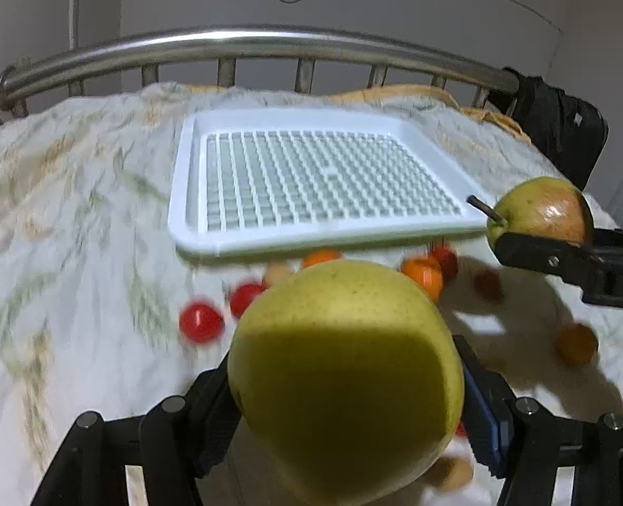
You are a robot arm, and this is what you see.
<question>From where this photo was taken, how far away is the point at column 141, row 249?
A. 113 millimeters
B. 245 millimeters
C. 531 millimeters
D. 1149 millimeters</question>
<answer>B.</answer>
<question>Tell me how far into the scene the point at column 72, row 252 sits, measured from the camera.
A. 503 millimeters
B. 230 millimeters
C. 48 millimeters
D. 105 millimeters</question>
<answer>B.</answer>
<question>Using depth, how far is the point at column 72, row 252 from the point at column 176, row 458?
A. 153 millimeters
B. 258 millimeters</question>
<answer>B.</answer>
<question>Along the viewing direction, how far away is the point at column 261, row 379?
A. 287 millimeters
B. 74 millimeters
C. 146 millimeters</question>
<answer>B.</answer>
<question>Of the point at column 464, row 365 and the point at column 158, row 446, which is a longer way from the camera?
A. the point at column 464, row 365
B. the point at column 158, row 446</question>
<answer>A.</answer>
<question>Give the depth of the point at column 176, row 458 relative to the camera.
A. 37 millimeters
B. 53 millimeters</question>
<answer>B.</answer>
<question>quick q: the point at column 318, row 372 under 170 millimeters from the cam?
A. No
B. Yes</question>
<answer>B.</answer>
